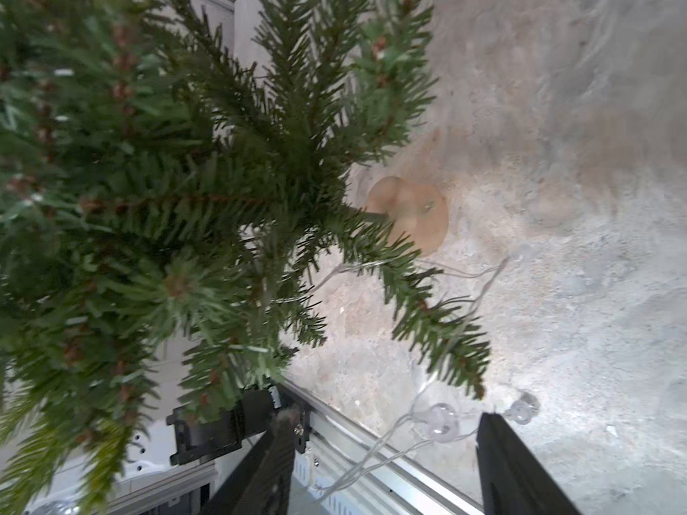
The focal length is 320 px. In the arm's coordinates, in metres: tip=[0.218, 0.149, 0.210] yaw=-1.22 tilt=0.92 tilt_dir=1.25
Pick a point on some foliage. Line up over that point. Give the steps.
Foliage: at (114, 185)
Where the gripper would land: (478, 384)
Error right in the picture ≈ -0.062 m
Error up in the picture ≈ 0.066 m
Picture right, in the arm's axes = (cos(yaw), sin(yaw)) = (cos(-1.22), sin(-1.22)) = (0.344, -0.939)
Picture up, in the arm's axes = (-sin(yaw), cos(yaw)) = (0.939, 0.344)
Move = error right * picture right + error up * picture up = -0.062 * (0.344, -0.939) + 0.066 * (0.939, 0.344) = (0.041, 0.081) m
Target = tip + move = (0.218, 0.149) + (0.041, 0.081) = (0.259, 0.230) m
Length of the move = sqrt(0.041^2 + 0.081^2) = 0.091 m
Lined up before the move (within 0.02 m)? 0.091 >= 0.02, so no
